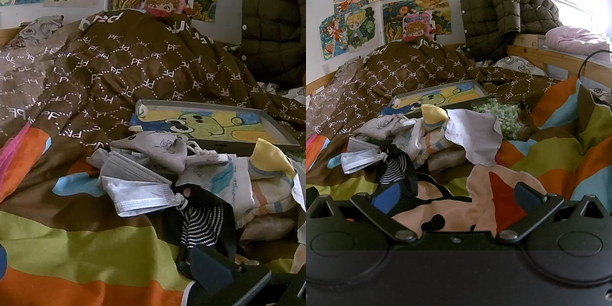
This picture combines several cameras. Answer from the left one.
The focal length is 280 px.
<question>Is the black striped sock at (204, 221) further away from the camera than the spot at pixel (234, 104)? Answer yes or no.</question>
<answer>no</answer>
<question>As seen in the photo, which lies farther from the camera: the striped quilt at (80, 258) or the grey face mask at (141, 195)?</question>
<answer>the grey face mask</answer>
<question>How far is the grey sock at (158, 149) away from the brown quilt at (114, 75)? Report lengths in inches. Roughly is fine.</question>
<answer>approx. 17in</answer>
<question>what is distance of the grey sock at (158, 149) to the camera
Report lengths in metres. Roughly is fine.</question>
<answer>approx. 0.41m</answer>
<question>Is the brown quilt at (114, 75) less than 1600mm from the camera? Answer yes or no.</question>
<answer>yes</answer>
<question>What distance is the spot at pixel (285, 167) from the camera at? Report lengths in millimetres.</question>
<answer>approx. 348mm</answer>
